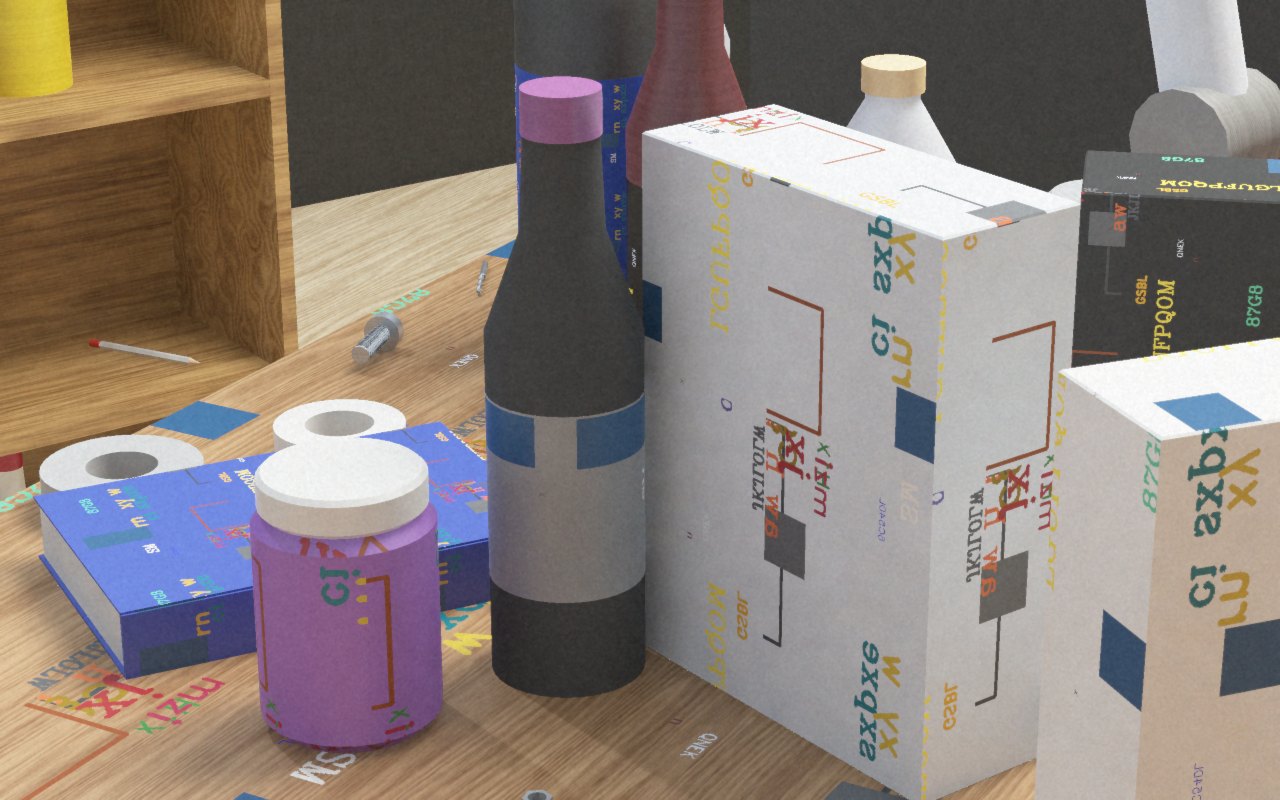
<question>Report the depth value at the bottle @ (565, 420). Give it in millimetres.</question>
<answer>990 mm</answer>
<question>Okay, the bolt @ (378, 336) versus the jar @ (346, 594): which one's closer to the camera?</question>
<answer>The jar</answer>
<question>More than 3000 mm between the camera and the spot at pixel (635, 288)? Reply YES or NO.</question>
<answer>NO</answer>
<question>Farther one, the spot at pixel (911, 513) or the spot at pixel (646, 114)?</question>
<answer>The spot at pixel (646, 114)</answer>
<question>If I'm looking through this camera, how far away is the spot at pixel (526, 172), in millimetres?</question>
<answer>979 mm</answer>
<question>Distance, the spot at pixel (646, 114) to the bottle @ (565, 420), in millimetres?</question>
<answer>294 mm</answer>
